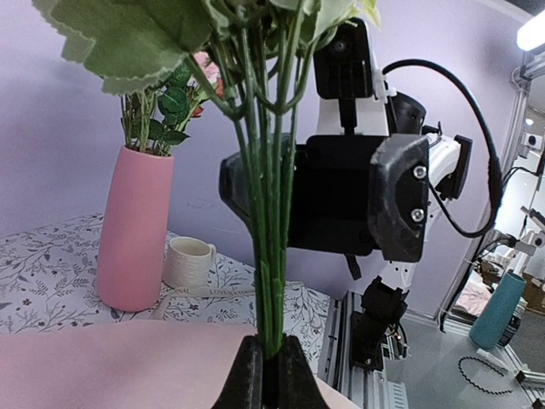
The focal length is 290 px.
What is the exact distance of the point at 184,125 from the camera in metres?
0.412

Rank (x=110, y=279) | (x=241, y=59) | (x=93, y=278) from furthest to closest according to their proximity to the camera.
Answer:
(x=93, y=278)
(x=110, y=279)
(x=241, y=59)

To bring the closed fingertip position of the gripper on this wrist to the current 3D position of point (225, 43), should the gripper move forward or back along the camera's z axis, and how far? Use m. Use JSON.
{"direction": "back", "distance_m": 0.020}

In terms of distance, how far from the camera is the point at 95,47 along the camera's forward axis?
0.202 ft

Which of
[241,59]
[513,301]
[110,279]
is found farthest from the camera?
[513,301]

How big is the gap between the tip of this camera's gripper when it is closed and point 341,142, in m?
0.117

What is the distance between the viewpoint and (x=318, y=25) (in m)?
0.075

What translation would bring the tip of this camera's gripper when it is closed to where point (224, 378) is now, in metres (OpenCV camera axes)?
(-0.066, 0.207, 0.272)

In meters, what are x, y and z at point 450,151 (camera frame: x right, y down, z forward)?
(0.271, -0.074, 0.373)

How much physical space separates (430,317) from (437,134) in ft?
1.838

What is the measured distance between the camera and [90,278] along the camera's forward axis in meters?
0.484

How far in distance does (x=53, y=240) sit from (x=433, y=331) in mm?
977

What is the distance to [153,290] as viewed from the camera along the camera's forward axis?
0.457 metres

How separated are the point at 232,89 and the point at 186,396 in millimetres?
389

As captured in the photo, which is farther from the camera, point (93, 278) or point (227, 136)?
point (227, 136)

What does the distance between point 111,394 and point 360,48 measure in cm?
43.6

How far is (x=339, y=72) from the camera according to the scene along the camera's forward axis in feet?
0.535

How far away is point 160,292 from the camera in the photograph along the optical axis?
0.486 metres

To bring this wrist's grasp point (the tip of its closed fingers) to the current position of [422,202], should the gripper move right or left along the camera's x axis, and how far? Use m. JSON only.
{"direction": "right", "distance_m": 0.075}

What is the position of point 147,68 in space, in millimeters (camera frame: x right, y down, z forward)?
(-34, -37, 71)

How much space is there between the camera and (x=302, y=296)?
26.81 inches

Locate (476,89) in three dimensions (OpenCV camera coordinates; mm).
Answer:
(542, -290, 590)

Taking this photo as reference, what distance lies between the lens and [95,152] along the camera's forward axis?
689 millimetres

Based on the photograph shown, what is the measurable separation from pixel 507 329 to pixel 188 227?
1015 mm

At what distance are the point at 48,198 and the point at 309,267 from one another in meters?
0.710

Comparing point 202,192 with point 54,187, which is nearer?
point 54,187

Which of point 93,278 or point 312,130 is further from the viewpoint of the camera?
point 312,130
